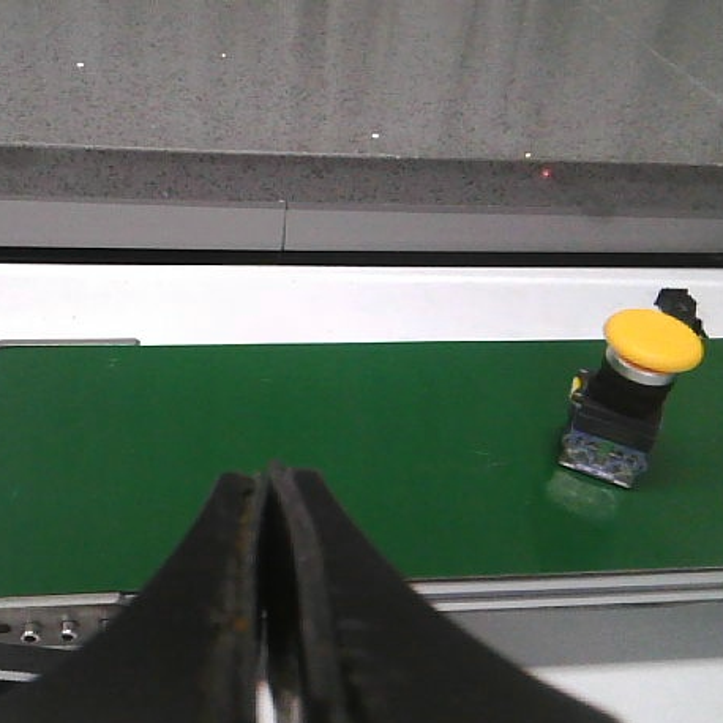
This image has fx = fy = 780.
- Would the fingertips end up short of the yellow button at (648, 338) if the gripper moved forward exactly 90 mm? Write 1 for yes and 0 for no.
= 1
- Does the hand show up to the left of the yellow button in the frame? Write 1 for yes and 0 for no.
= 1
